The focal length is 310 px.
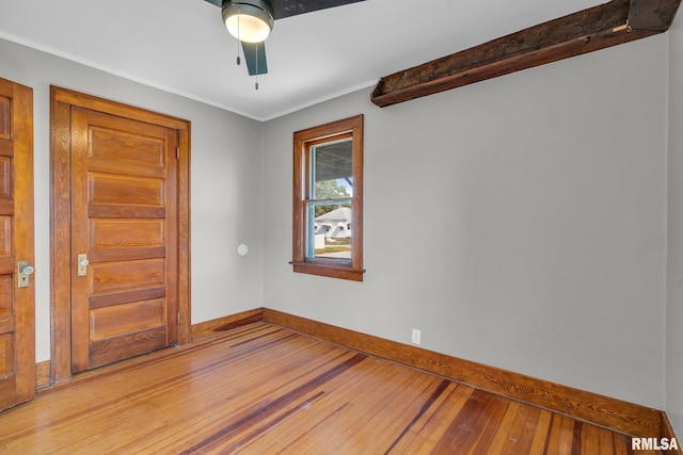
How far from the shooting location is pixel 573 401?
7.00 feet

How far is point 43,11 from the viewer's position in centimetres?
207

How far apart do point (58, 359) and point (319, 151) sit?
3.13m

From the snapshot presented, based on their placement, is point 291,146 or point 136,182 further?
point 291,146

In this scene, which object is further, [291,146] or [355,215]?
[291,146]

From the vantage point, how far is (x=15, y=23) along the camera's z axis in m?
2.19

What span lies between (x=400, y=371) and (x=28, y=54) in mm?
3974

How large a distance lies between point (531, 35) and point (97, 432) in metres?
3.92

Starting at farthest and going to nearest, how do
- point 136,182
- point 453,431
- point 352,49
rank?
point 136,182 → point 352,49 → point 453,431

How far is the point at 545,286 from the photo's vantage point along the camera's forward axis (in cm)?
225

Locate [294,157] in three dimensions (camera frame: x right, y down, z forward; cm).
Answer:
(-58, -86, 383)

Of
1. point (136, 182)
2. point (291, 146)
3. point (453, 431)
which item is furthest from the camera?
point (291, 146)

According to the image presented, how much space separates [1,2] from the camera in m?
1.99

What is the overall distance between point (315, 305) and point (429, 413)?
1776 millimetres

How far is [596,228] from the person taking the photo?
2072mm

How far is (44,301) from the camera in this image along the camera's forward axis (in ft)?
8.26

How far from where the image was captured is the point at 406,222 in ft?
9.57

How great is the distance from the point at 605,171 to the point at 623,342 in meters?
1.11

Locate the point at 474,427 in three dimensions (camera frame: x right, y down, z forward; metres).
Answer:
(0.86, 1.30, 2.03)

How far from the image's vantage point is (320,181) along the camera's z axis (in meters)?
3.75

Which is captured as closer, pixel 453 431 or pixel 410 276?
pixel 453 431

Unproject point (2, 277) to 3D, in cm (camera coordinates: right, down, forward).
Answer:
(-238, 35, 219)

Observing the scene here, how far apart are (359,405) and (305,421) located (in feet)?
1.35
